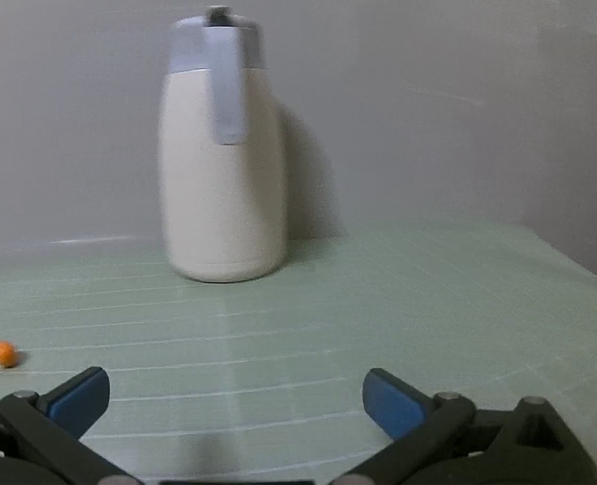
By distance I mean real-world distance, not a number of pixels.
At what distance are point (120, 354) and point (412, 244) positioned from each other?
380 millimetres

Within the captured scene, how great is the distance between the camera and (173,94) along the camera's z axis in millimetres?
347

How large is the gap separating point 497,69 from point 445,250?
0.305 metres

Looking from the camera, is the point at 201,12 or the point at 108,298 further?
the point at 201,12

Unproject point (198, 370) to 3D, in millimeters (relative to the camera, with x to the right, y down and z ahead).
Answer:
(-68, 88, 257)

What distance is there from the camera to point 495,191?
0.577 metres

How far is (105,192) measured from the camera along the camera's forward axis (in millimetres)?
457

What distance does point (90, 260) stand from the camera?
44.5 centimetres

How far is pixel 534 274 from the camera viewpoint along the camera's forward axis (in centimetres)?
42.6

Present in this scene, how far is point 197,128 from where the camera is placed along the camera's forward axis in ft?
1.113

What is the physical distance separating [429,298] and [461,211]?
0.262 m

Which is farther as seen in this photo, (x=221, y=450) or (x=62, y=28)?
(x=62, y=28)

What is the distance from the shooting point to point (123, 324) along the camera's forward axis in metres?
0.311

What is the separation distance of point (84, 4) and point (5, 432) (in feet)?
1.676

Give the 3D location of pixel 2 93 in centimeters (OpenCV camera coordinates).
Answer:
(-37.2, -20.8, 38.7)

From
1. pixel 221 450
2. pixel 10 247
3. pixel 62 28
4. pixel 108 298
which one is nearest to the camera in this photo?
pixel 221 450

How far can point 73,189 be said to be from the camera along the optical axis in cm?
44.6

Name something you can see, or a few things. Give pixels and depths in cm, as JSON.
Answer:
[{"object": "green mat", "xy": [407, 321], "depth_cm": 32.7}]
